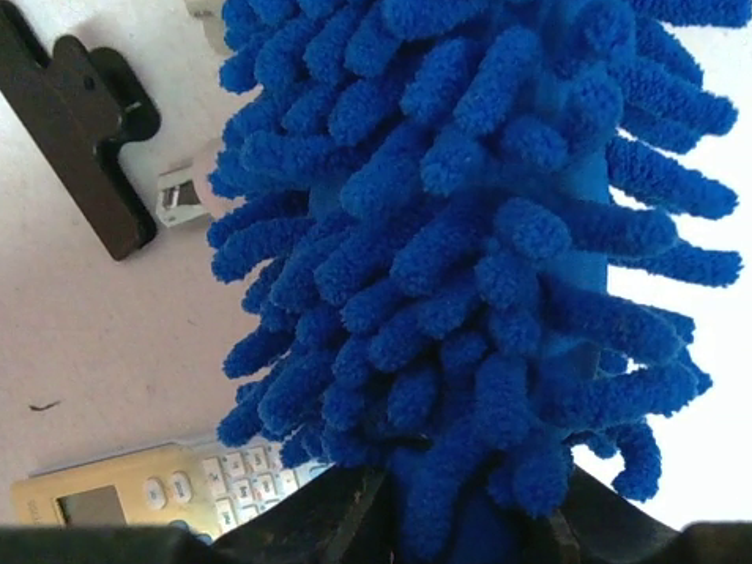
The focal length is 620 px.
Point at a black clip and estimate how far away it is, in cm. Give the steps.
Location: (82, 104)
Endpoints: (34, 138), (132, 72)
Apparent span = √((132 - 34)² + (138 - 72)²) = 118 px
Actual span ≈ 4.3 cm
Depth = focal length × actual span / apparent span = 620 × 4.3 / 118 = 22.6 cm
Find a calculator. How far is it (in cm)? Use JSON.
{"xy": [205, 489], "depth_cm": 23.1}
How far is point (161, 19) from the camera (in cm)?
22.7
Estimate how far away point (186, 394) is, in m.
0.242
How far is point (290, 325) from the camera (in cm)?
10.7
